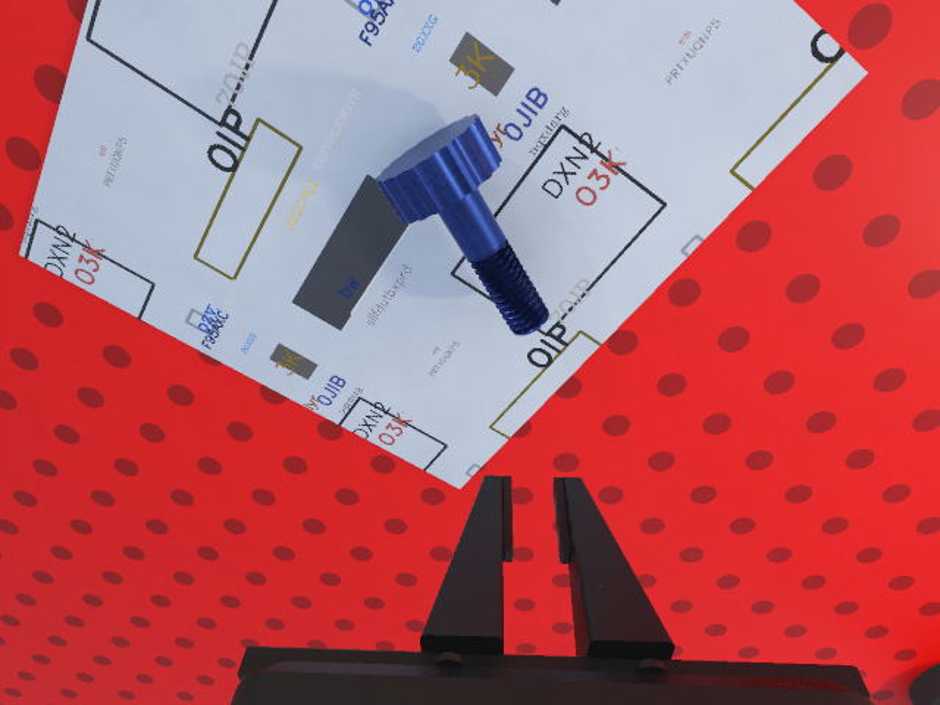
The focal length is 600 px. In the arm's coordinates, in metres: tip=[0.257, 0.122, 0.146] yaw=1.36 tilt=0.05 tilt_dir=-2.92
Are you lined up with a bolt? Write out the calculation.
Bolt: at (469, 221)
Going straight down, the gripper lands at: (522, 243)
Gap right in the picture ≈ -0.023 m
Gap up in the picture ≈ 0.023 m
Picture right, in the arm's axes = (cos(yaw), sin(yaw)) = (cos(1.36), sin(1.36)) = (0.209, 0.978)
Picture up, in the arm's axes = (-sin(yaw), cos(yaw)) = (-0.978, 0.209)
Move = gap right × picture right + gap up × picture up = -0.023 × (0.209, 0.978) + 0.023 × (-0.978, 0.209) = (-0.027, -0.018) m
New position = tip + move = (0.257, 0.122) + (-0.027, -0.018) = (0.230, 0.104) m
Length of the move = √((-0.027)² + (-0.018)²) = 0.032 m
Lined up (within 0.02 m)? 0.032 ≥ 0.02, so no
